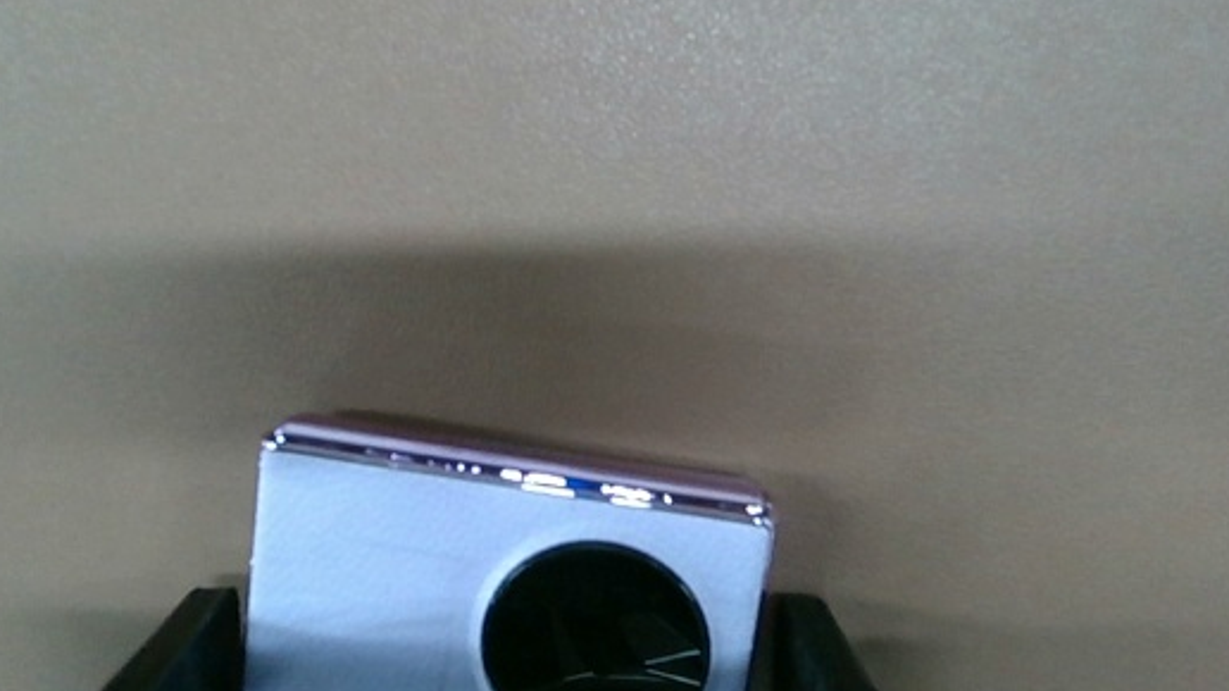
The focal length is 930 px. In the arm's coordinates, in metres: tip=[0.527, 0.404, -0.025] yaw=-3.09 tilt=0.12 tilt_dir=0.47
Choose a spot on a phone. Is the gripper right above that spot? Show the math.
Phone: at (503, 625)
Going straight down, the gripper lands at: (509, 614)
Gap right in the picture ≈ 0.006 m
Gap up in the picture ≈ 0.020 m
Picture right, in the arm's axes = (cos(yaw), sin(yaw)) = (cos(-3.09), sin(-3.09)) = (-0.999, -0.052)
Picture up, in the arm's axes = (-sin(yaw), cos(yaw)) = (0.052, -0.999)
Move = gap right × picture right + gap up × picture up = 0.006 × (-0.999, -0.052) + 0.020 × (0.052, -0.999) = (-0.005, -0.020) m
Goal = tip + move = (0.527, 0.404) + (-0.005, -0.020) = (0.522, 0.384) m
Distance to move = √((-0.005)² + (-0.020)²) = 0.021 m
Lined up (within 0.02 m)? 0.021 ≥ 0.02, so no
